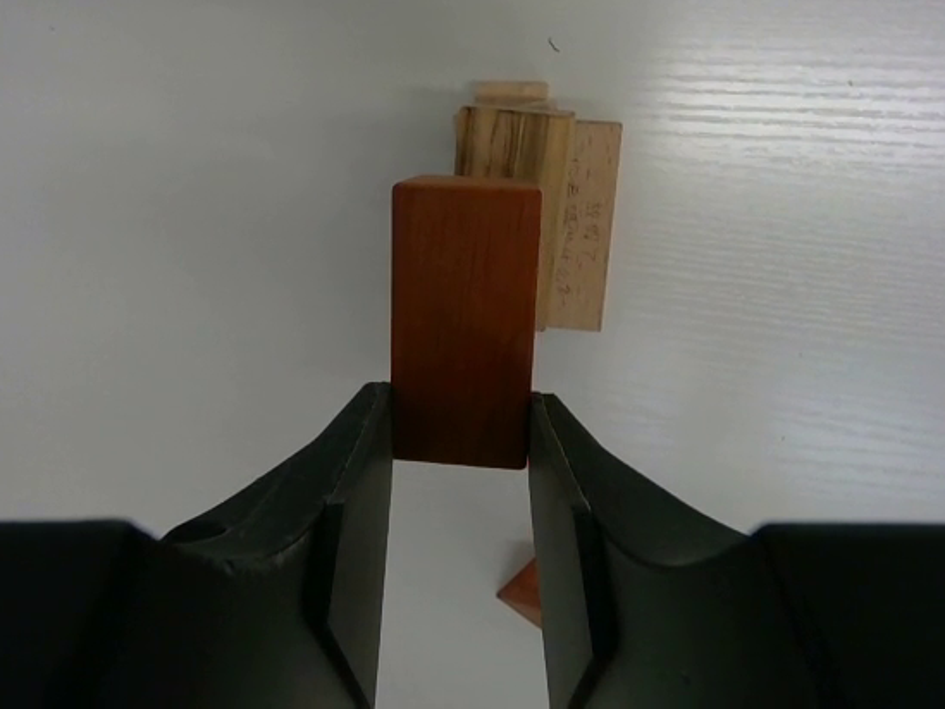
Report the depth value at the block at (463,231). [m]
0.133 m
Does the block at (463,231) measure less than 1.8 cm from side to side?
No
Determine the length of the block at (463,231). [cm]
6.0 cm
